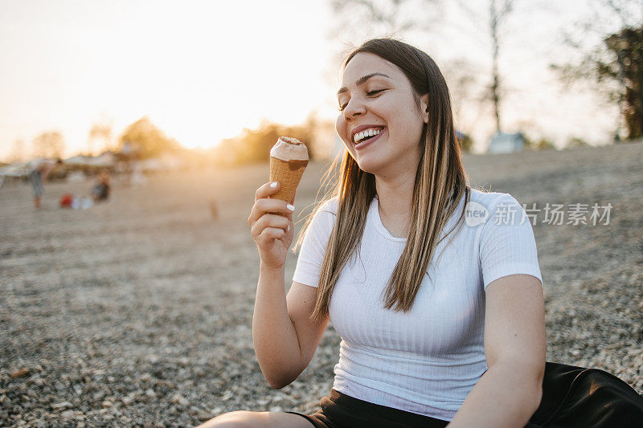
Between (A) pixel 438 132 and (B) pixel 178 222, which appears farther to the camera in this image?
(B) pixel 178 222

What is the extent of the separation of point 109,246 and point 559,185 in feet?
36.4

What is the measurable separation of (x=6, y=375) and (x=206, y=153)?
49.1 feet

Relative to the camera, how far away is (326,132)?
4659 cm

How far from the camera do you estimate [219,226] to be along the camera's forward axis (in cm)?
1323

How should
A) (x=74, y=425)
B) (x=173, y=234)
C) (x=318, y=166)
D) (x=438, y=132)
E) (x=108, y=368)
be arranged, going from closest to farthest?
(x=438, y=132) < (x=74, y=425) < (x=108, y=368) < (x=173, y=234) < (x=318, y=166)

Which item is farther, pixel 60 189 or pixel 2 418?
pixel 60 189

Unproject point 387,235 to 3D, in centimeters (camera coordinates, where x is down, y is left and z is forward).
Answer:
(10, -30, 200)

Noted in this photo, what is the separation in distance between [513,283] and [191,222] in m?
13.6

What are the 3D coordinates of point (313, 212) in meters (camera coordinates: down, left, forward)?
(-0.01, 0.05, 2.56)

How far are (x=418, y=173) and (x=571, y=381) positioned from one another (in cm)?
108

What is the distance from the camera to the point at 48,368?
3.87 meters

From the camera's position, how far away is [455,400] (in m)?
1.74

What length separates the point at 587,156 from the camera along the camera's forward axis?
13.3m

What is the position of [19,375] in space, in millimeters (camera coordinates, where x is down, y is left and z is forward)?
(1340, 2504, 3674)

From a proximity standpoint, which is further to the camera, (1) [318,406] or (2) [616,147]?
(2) [616,147]

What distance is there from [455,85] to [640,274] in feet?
62.5

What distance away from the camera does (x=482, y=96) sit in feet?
79.0

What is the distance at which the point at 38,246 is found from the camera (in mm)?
11219

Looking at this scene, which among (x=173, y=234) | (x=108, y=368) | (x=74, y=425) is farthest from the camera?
(x=173, y=234)

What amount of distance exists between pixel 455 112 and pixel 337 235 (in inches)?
33.3

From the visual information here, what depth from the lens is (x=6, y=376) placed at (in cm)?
366

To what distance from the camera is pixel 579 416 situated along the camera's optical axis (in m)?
1.62
